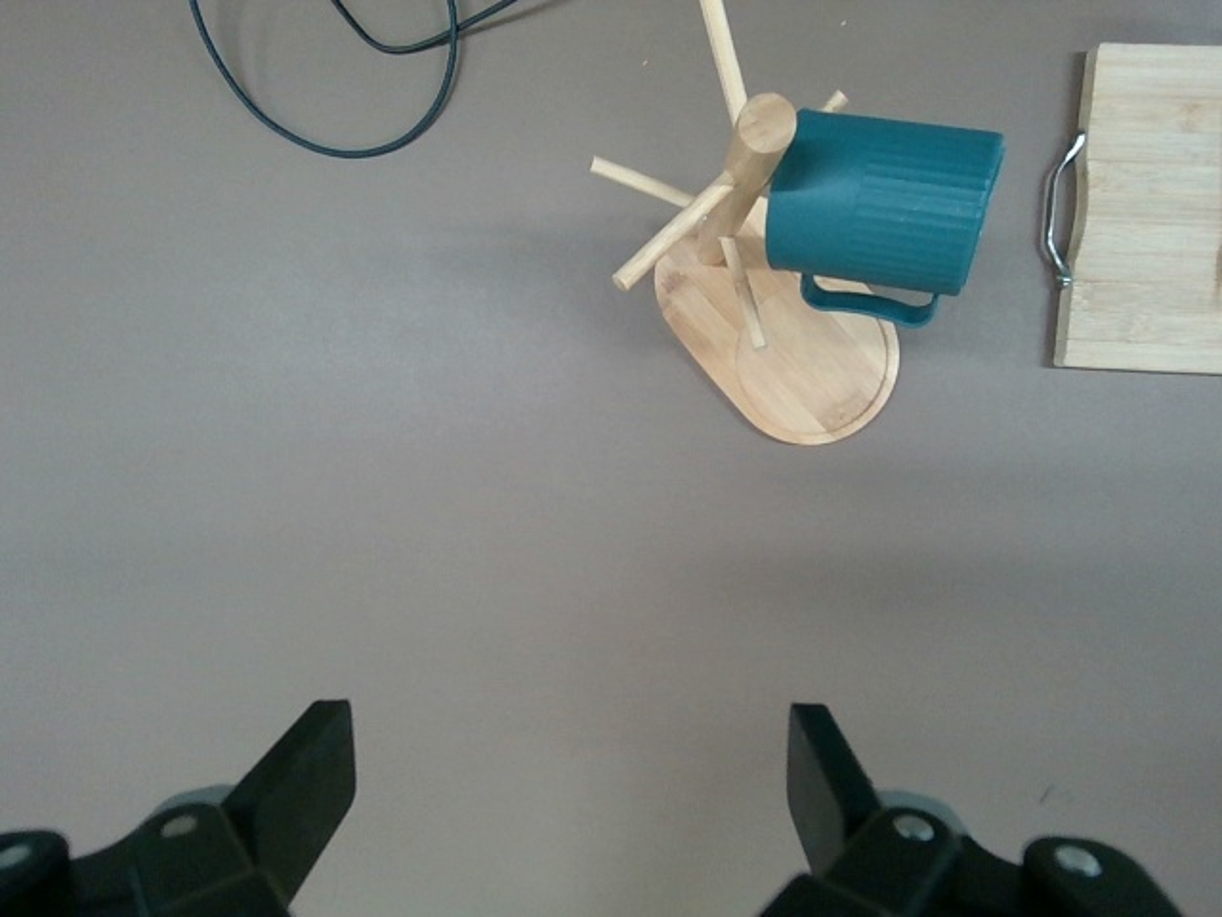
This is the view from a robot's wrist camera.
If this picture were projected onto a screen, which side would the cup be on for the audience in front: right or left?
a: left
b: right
b

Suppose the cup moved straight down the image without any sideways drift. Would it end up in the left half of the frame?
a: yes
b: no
b

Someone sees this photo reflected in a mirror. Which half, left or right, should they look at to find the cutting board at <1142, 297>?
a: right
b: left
b

